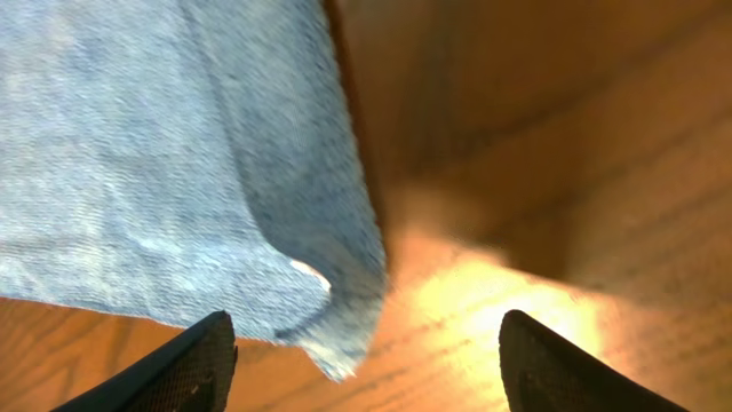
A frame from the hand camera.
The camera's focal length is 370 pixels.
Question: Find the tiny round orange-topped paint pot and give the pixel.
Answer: tiny round orange-topped paint pot not visible

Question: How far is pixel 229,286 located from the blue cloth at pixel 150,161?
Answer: about 2.4in

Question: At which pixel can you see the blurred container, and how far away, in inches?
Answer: no blurred container in this image

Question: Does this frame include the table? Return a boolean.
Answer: true

